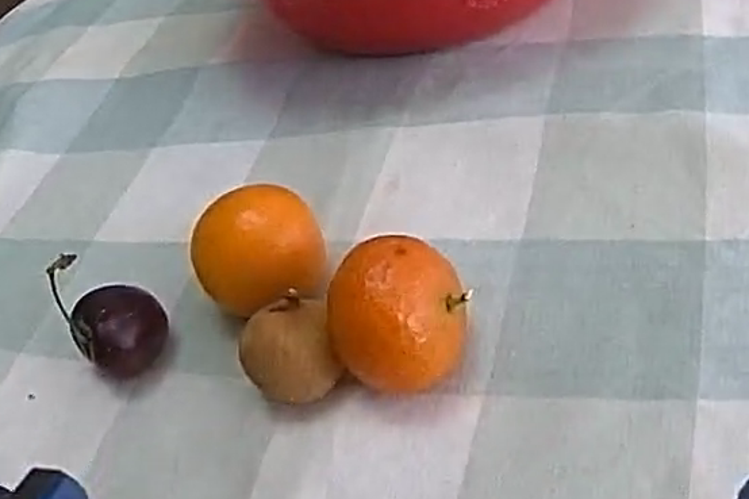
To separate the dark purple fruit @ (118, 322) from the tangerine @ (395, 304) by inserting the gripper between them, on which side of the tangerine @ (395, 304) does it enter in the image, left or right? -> left
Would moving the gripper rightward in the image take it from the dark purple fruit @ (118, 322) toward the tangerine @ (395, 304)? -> yes
